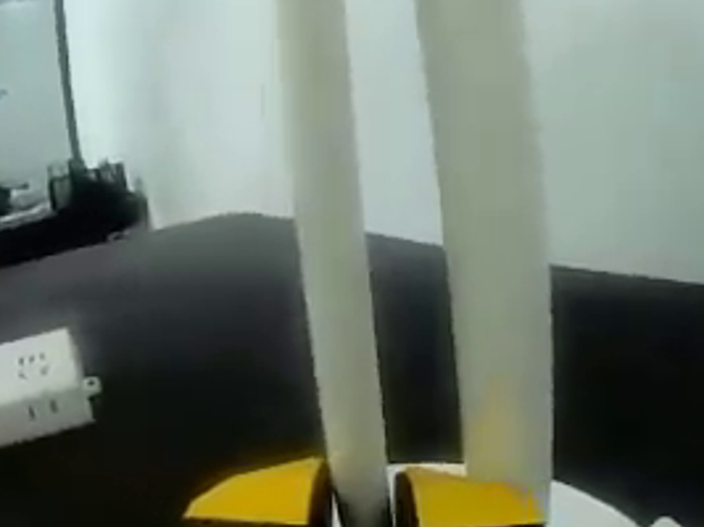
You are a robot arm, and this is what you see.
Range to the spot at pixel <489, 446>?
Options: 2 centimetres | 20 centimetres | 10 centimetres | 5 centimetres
10 centimetres

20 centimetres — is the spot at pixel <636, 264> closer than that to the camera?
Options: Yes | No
No

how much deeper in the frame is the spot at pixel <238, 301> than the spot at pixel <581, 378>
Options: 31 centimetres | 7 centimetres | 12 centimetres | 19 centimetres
19 centimetres

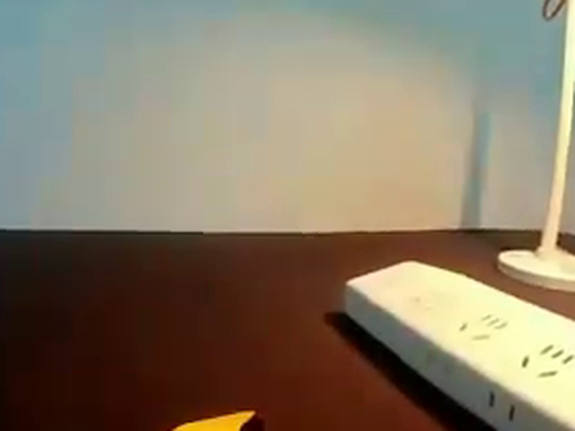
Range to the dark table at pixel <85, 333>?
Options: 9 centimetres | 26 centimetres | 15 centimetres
26 centimetres

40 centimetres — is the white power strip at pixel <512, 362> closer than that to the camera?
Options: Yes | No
Yes

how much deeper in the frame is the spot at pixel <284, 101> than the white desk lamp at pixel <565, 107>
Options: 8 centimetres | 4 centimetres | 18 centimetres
18 centimetres

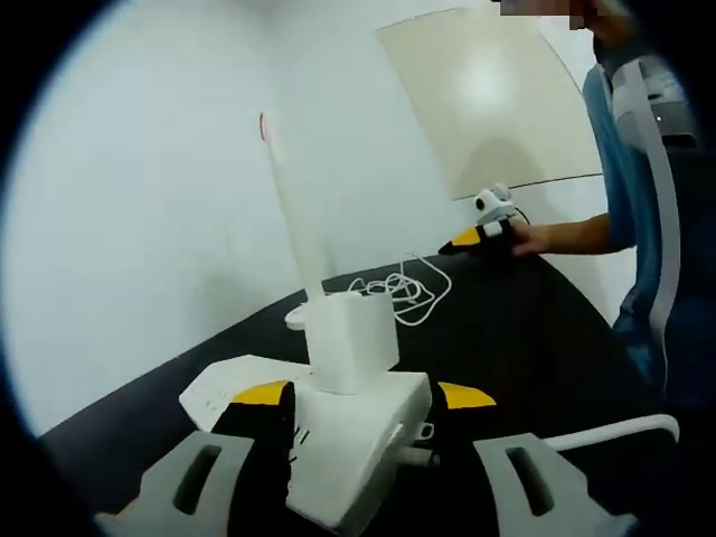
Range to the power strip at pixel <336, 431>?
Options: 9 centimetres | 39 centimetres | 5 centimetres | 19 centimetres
9 centimetres

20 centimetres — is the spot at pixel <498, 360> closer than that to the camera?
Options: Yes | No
Yes

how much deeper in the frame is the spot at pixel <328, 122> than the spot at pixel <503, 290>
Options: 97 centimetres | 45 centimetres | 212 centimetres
45 centimetres

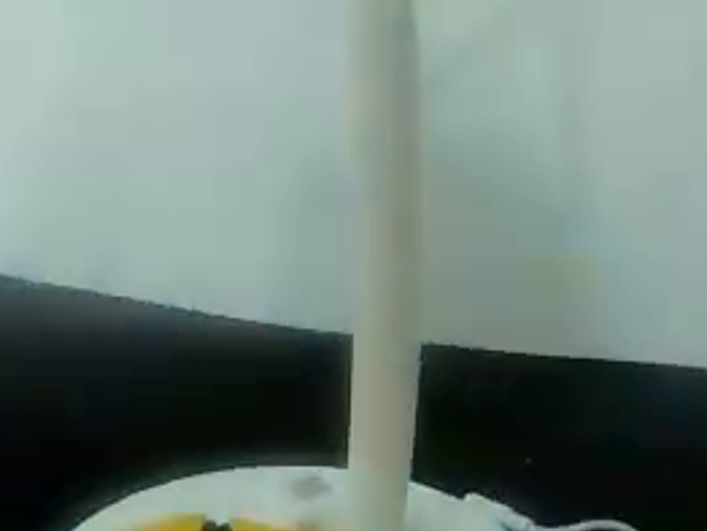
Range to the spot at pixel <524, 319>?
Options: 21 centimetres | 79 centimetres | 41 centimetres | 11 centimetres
41 centimetres

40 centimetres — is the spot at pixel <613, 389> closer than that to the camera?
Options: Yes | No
Yes

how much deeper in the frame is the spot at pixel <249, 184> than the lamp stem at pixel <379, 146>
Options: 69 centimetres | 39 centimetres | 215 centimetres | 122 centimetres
39 centimetres

